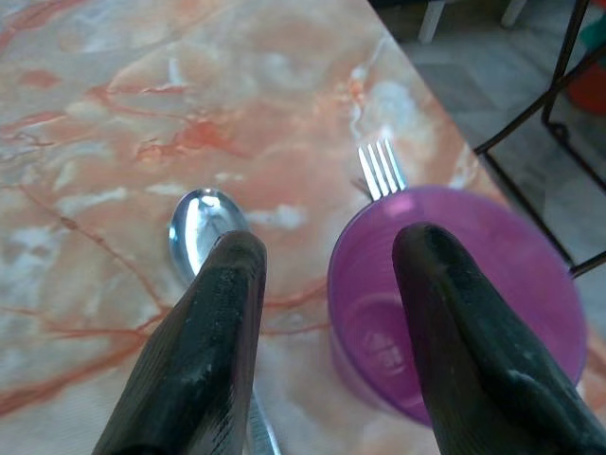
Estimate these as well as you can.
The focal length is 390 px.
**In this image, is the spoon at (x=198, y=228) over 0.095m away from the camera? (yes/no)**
Yes

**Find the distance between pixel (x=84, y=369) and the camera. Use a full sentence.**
The depth of pixel (x=84, y=369) is 17.5cm.

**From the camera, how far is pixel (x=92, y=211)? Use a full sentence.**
The range from the camera to pixel (x=92, y=211) is 21.6cm.

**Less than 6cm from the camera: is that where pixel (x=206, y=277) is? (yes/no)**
No

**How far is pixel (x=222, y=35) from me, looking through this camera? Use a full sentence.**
From the lens, pixel (x=222, y=35) is about 30.0cm away.

